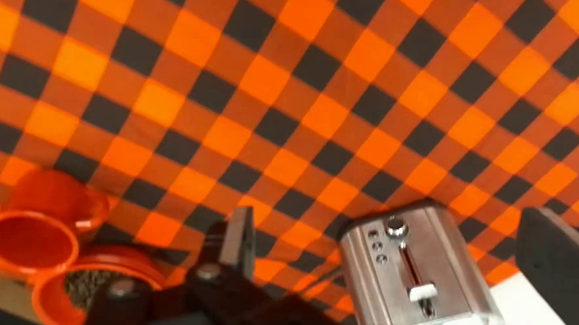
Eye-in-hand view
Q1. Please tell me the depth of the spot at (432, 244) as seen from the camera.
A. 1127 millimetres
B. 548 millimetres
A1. B.

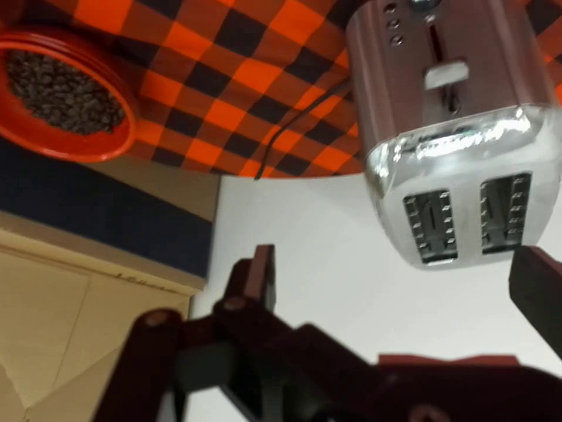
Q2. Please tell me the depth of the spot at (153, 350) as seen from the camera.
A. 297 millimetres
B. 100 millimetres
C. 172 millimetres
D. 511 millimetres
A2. B.

